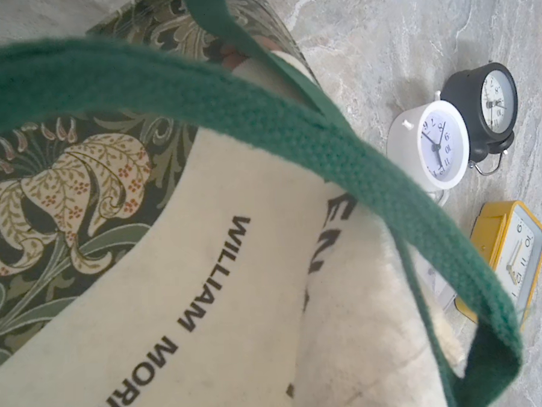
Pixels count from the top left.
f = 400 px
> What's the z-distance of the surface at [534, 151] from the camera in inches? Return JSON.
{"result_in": 23.4}
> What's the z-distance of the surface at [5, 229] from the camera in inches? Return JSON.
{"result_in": 8.0}
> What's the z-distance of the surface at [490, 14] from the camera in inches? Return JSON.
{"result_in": 21.3}
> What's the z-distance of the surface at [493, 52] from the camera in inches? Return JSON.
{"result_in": 21.4}
